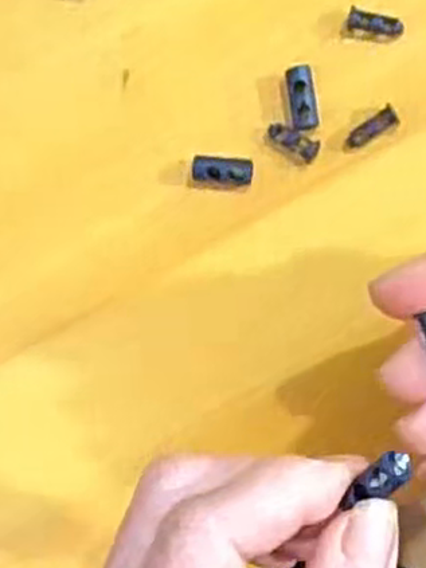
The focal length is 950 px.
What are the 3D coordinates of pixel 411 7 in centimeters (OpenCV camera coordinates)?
(6.0, -8.2, 29.5)

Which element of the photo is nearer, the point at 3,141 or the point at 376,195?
the point at 376,195

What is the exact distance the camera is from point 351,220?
29.6cm

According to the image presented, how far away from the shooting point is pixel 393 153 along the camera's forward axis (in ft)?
0.965

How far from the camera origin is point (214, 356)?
1.003 feet

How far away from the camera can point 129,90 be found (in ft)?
1.026

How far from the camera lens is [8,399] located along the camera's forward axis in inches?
12.66

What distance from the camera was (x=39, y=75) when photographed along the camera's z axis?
0.320 metres

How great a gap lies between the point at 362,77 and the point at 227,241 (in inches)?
2.54

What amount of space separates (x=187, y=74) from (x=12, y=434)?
5.12 inches

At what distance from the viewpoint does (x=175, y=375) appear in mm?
308

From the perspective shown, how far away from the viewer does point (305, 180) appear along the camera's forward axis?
0.300 m

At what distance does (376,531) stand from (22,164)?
18.2 cm

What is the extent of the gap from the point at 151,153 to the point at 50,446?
0.101 meters

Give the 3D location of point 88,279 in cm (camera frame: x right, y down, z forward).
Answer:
(-4.1, -0.1, 31.8)

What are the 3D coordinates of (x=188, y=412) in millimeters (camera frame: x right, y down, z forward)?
(-8, 42, 306)

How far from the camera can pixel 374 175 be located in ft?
0.968

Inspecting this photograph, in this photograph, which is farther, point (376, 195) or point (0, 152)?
point (0, 152)

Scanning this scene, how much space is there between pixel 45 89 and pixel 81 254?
5.3 cm

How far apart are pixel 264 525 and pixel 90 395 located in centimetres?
13.4
